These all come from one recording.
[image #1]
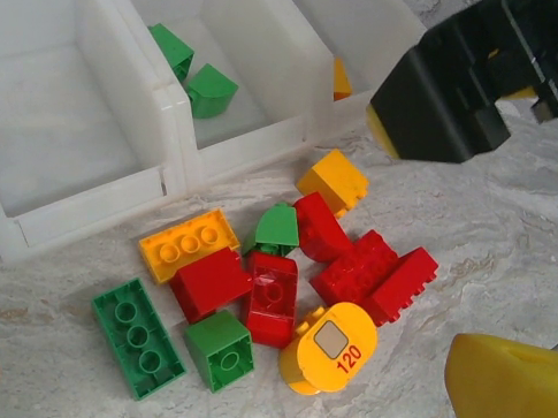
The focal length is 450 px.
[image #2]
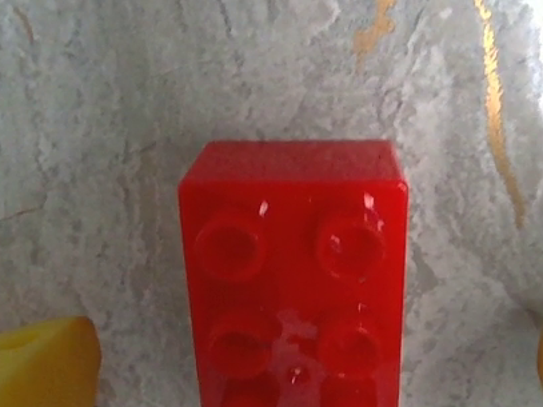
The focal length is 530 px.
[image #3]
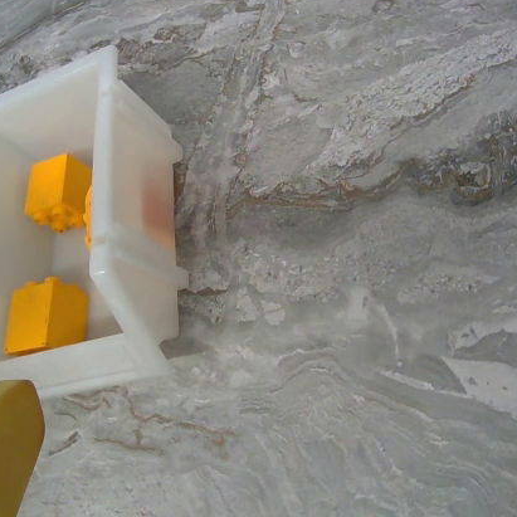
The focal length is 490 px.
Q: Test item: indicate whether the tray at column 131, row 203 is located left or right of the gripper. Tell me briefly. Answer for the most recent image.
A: left
